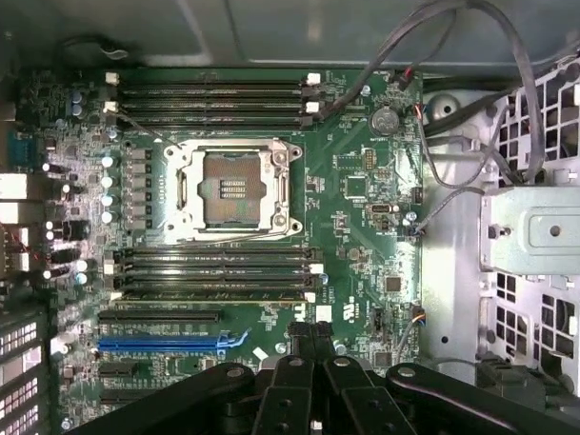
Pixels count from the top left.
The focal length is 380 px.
Where along the depth axis is the point at (87, 244), counting from the camera in centimeters?
Maybe 28.5 cm.

Farther one, the point at (139, 10) or the empty CPU socket at (232, 190)?
The empty CPU socket at (232, 190).

Need depth of the motherboard at (350, 177) from the camera. Report lengths in centimeters.
28.5 cm from the camera.

